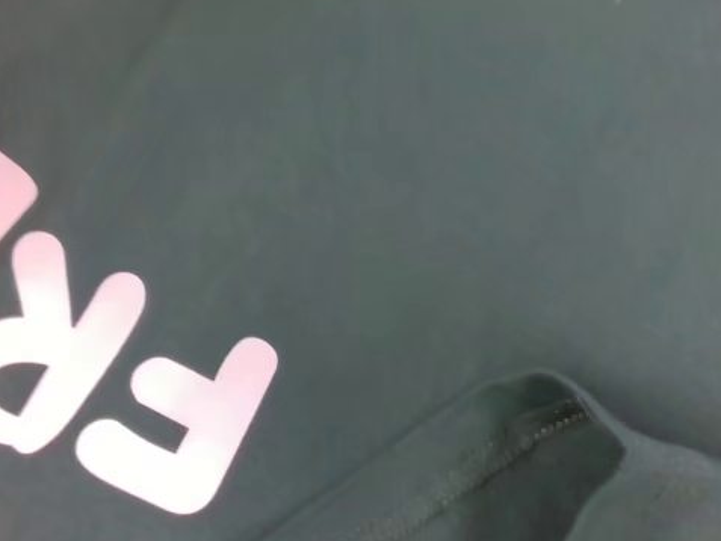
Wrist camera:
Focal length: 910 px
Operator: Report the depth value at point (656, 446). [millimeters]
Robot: approximately 232 mm
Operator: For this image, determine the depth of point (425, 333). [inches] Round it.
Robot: approximately 9 in
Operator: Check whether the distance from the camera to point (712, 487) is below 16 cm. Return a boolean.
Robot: false
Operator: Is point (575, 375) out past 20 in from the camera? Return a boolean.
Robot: false
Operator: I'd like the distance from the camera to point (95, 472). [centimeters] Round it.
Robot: approximately 22 cm
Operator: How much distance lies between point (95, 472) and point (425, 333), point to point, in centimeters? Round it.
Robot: approximately 9 cm
